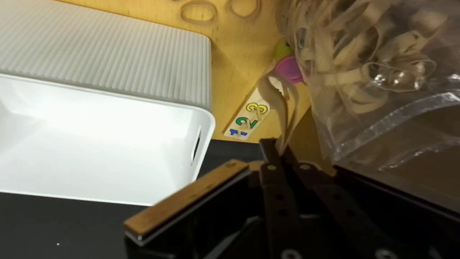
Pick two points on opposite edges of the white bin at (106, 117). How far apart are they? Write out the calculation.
Physical size ~ 30.5 cm
Edge pixels: (95, 201), (111, 13)
Size in pixels = sqrt((111 - 95)**2 + (201 - 13)**2) = 189 px
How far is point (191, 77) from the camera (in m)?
0.313
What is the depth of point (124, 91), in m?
0.271
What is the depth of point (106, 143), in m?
0.537
